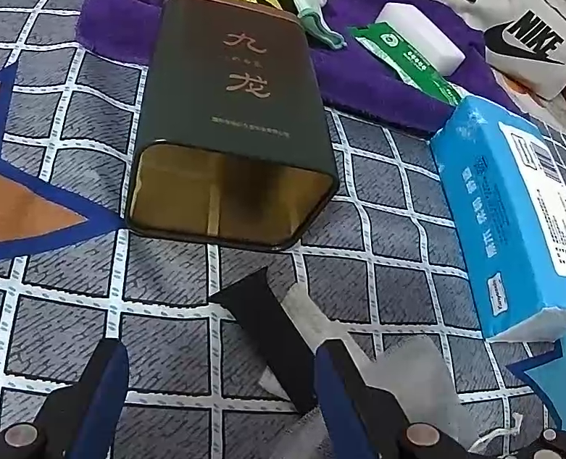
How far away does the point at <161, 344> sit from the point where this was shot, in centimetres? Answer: 17.0 centimetres
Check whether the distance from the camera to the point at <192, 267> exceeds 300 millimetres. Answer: no
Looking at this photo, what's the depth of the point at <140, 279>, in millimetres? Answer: 181 millimetres
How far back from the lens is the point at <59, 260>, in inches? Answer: 6.7 inches
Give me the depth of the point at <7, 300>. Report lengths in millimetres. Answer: 150 millimetres
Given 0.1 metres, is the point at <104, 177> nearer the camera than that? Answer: no
